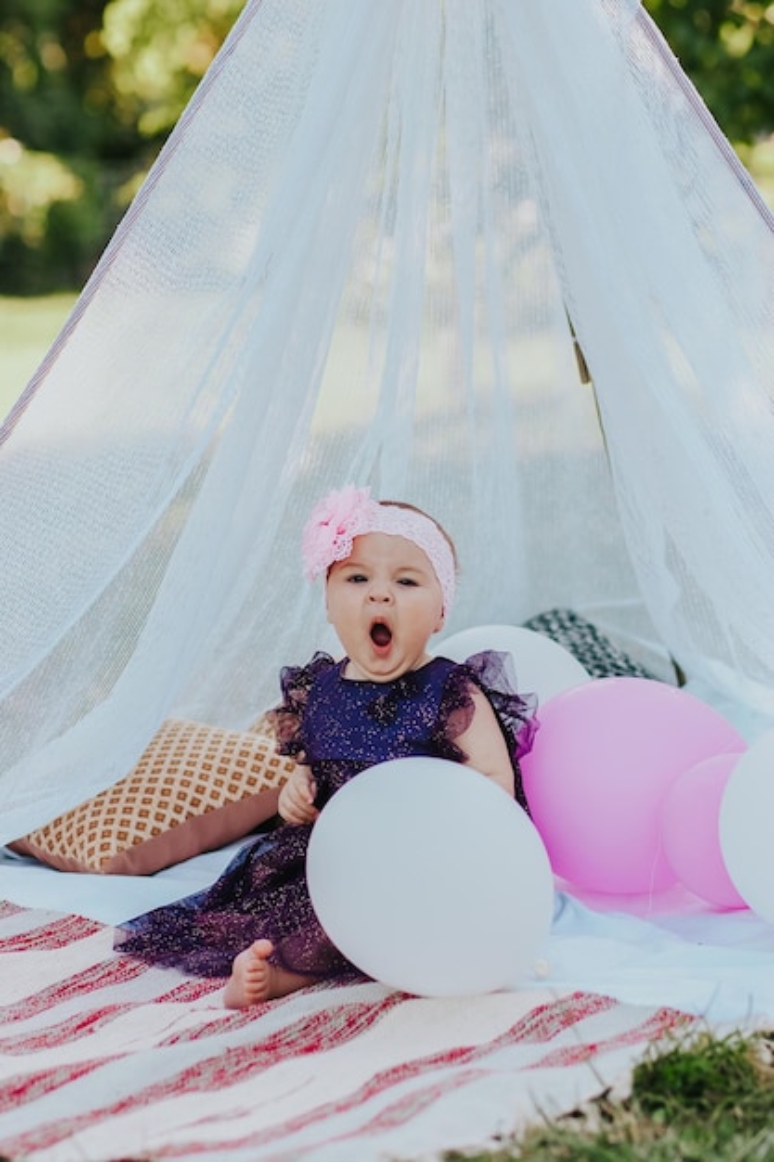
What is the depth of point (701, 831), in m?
2.867
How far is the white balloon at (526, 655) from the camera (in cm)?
340.0
